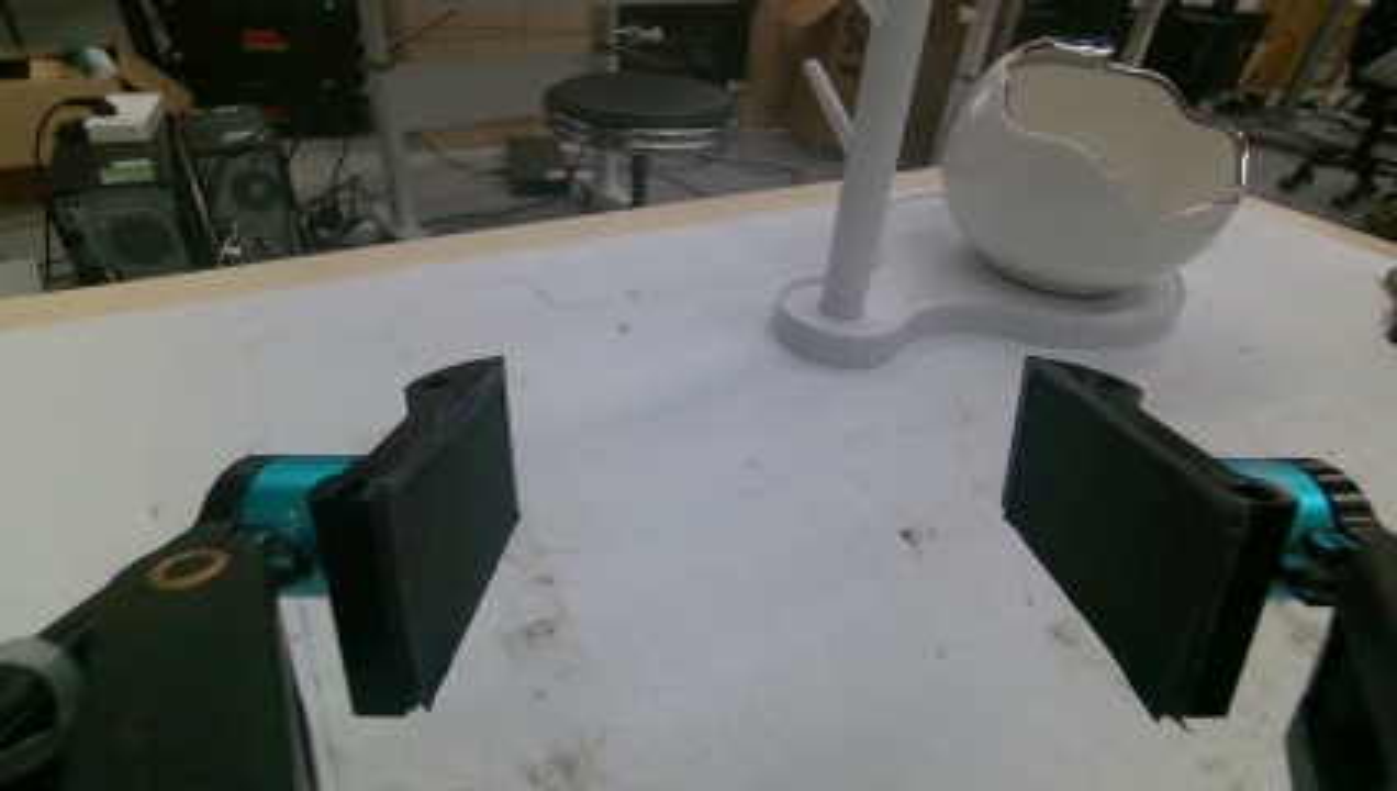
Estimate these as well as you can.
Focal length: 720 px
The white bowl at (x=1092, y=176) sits 29.6 centimeters from the camera.
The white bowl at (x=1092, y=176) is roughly 12.4 centimeters across.
